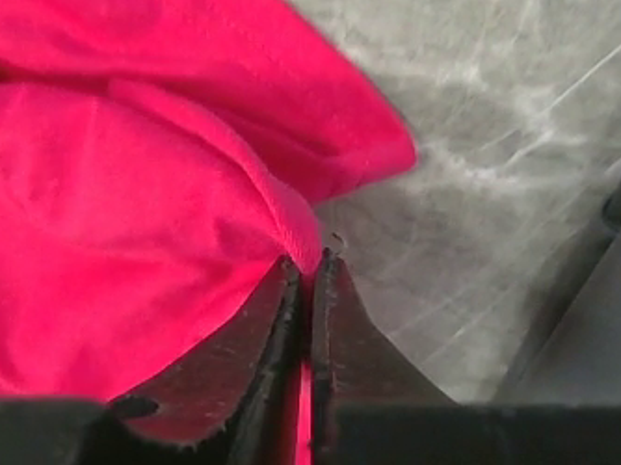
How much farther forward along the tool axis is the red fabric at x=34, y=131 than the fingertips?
Still 0.052m.

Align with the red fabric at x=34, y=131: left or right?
left

